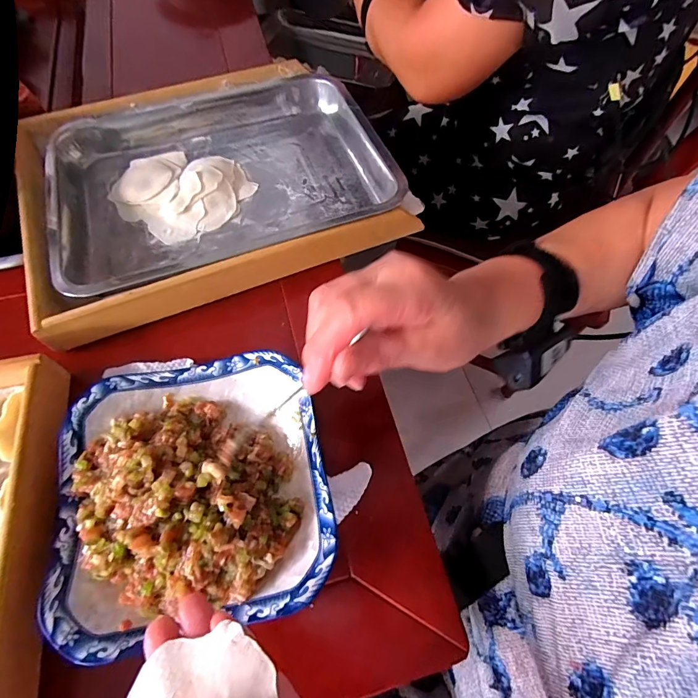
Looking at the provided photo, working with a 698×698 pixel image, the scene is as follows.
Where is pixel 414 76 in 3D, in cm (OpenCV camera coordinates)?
(8.4, -34.8, 50.7)

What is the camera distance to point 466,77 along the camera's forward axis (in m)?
0.49

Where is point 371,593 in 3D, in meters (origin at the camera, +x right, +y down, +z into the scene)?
(0.016, 0.173, 0.281)

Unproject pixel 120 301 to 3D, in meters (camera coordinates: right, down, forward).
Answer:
(-0.197, -0.041, 0.342)

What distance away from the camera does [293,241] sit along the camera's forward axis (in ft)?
1.22

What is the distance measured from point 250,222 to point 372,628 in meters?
0.39

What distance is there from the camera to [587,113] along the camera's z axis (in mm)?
542

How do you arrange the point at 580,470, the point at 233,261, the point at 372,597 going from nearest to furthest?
the point at 580,470, the point at 372,597, the point at 233,261

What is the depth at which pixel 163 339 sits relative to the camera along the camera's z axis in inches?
14.61

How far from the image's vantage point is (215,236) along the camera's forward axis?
0.42 meters

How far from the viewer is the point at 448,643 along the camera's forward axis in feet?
0.88

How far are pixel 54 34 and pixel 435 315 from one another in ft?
2.93

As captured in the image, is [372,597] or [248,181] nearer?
[372,597]

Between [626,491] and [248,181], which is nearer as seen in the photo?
[626,491]

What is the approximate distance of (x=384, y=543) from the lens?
0.29 m

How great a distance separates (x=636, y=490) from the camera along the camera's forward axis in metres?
0.19

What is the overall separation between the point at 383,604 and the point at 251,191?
0.42 m

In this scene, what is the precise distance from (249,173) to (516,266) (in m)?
0.34

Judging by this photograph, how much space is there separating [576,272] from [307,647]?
322 millimetres

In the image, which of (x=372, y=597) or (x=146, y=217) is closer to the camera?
(x=372, y=597)

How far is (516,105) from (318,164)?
0.30 m

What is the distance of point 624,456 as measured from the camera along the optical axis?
0.19 metres

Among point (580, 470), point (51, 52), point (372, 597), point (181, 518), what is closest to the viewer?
point (580, 470)
